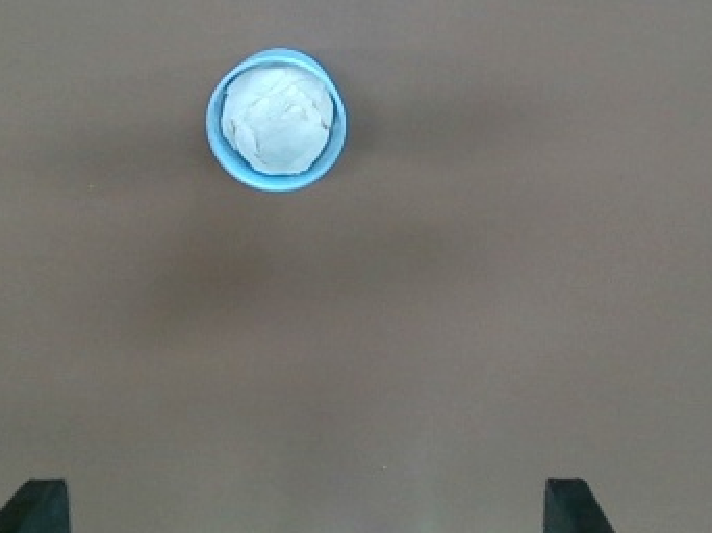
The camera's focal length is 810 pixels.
Prompt: If we only count the gripper's forward direction, how far is the crumpled white wad located at column 275, row 123 from the fingertips in cm?
Response: 33.8 cm

Prompt: Which way, and how far, should the hand shift sideways to be centered on the crumpled white wad located at column 275, row 123 in cm?
Response: left: 4.2 cm

Prompt: Camera frame question: should the TCP go up or down to point at the crumpled white wad located at column 275, row 123?
Response: up

